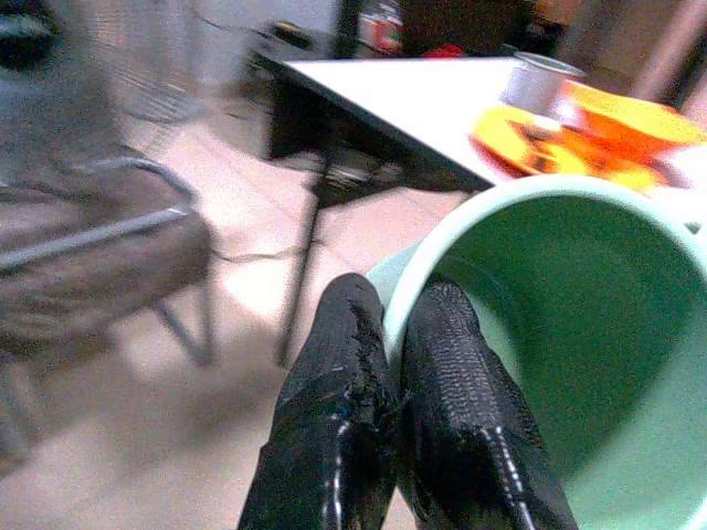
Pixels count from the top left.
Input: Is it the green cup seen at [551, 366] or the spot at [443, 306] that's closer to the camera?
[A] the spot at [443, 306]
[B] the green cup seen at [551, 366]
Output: A
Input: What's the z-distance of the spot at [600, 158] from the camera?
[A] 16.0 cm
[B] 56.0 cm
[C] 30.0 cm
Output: B
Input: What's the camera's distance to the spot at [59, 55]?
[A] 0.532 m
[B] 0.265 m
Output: A
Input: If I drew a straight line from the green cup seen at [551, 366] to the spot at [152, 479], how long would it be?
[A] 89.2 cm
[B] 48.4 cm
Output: A
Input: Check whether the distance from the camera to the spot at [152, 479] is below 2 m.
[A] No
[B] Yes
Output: B
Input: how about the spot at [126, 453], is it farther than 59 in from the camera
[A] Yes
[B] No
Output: B
